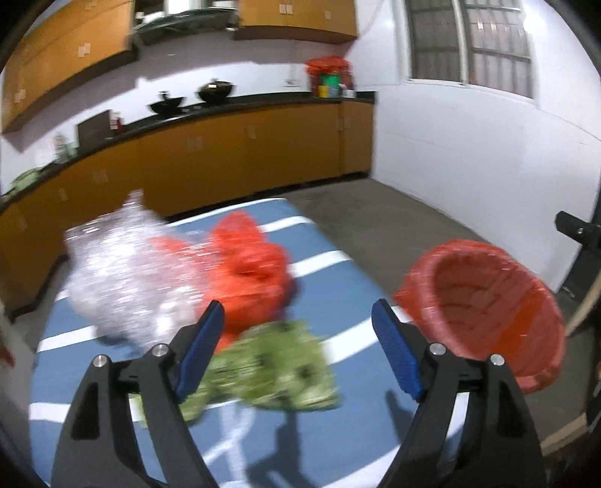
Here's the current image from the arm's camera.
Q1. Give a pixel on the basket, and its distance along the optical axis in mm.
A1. (484, 300), 339 mm

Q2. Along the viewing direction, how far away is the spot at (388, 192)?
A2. about 1836 mm

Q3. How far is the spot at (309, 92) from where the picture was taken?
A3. about 1956 mm

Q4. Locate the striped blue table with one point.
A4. (338, 285)

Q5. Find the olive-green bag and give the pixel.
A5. (277, 371)

